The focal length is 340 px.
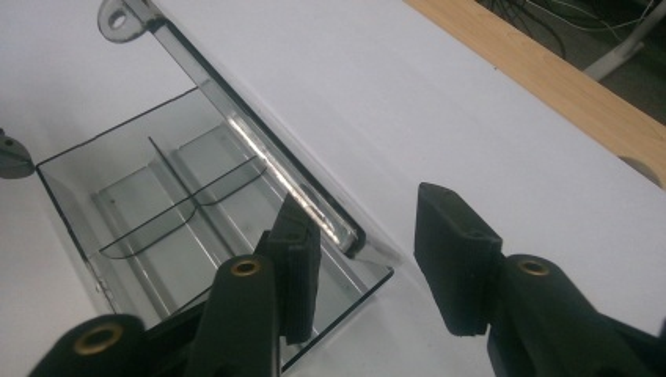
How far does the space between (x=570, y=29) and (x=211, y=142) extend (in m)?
1.765

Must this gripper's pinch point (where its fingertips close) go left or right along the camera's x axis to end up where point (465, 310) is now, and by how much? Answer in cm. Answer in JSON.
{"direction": "right", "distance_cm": 2.2}

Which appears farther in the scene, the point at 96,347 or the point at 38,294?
the point at 38,294

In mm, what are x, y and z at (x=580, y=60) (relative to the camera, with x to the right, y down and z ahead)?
(998, -515, 1365)

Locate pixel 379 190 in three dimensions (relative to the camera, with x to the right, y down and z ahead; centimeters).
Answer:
(3.5, 0.2, 25.6)

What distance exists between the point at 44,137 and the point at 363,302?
27.2 cm

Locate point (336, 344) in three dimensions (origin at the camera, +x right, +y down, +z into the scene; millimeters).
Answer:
(2, 94, 204)

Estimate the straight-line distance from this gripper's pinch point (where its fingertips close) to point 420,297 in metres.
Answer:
0.134

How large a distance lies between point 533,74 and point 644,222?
0.177 m

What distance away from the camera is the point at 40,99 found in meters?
0.281

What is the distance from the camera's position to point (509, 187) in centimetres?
26.4

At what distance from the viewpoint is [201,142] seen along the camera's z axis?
0.878ft

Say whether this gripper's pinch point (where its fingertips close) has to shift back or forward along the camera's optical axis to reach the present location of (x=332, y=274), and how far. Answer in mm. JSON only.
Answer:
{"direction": "forward", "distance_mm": 111}

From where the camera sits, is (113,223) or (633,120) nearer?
(113,223)

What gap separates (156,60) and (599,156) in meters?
0.394

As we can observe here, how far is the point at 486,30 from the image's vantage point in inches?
15.04

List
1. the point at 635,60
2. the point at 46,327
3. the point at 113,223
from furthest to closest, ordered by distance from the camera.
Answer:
the point at 635,60 > the point at 113,223 > the point at 46,327

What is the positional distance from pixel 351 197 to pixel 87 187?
0.615 feet

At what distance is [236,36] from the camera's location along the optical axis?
33.1cm

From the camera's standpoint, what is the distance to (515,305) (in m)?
0.063

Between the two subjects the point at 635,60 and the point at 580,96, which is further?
the point at 635,60

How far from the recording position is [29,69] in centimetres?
29.6

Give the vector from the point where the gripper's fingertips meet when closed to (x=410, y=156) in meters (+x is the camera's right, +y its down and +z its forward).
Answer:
(0.053, -0.032, 0.161)

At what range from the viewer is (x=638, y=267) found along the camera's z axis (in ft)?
0.780

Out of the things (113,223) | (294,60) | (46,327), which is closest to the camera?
(46,327)

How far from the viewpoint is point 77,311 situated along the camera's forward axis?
205 millimetres

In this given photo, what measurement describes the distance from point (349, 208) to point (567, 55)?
5.139ft
